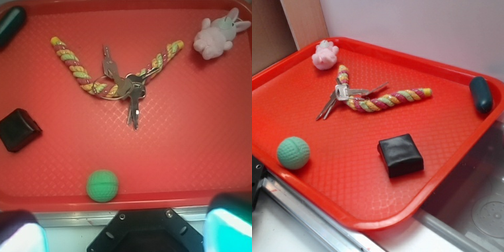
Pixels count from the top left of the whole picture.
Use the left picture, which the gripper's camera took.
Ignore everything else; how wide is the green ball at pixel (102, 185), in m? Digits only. 0.039
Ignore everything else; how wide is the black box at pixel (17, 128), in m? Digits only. 0.049
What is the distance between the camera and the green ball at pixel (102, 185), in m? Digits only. 0.263
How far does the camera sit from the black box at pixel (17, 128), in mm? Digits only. 278
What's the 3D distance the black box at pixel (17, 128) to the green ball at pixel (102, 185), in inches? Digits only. 5.3
